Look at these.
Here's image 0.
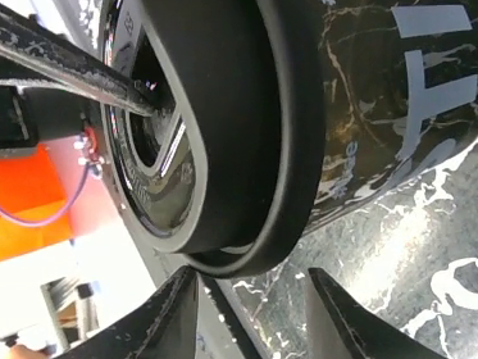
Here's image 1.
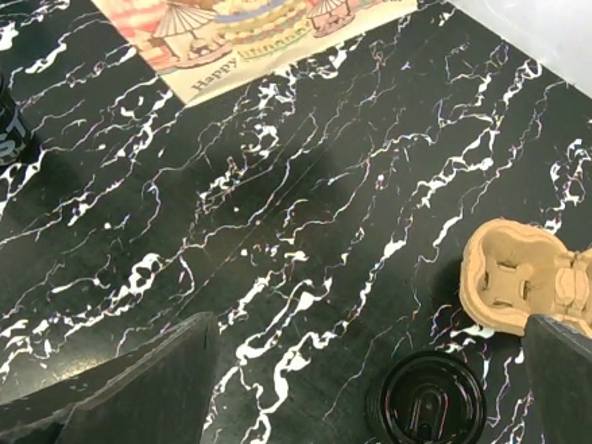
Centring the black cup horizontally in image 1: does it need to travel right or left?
left
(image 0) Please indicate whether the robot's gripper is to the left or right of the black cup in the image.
left
